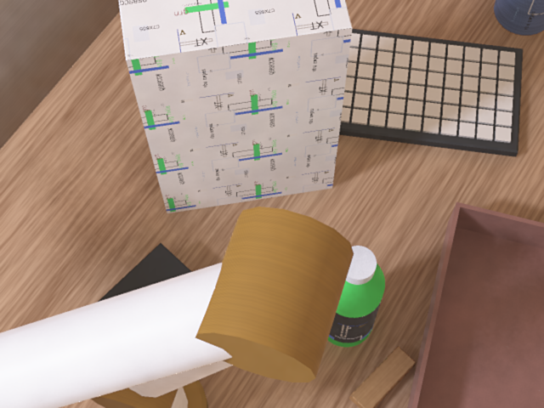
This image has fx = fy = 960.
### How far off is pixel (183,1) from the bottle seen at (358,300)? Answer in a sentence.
Going straight from the bottle seen at (358,300) to pixel (183,1) covers 291 millimeters.

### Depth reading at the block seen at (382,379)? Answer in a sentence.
By my estimate, the block seen at (382,379) is 912 millimeters from the camera.

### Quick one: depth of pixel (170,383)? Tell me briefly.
Pixel (170,383) sits 648 millimeters from the camera.

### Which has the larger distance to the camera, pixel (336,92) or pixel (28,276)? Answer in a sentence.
Of pixel (336,92) and pixel (28,276), the more remote from the camera is pixel (28,276).

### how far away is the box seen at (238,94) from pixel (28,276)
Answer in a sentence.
A straight line from pixel (28,276) to the box seen at (238,94) would be 322 millimeters long.

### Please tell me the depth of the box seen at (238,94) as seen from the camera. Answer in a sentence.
The camera is separated from the box seen at (238,94) by 802 millimeters.

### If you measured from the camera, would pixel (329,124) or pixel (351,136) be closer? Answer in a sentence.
Measured from the camera, the closer of pixel (329,124) and pixel (351,136) is pixel (329,124).

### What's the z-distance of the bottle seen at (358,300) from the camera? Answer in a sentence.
The camera sees the bottle seen at (358,300) at a depth of 826 millimeters.

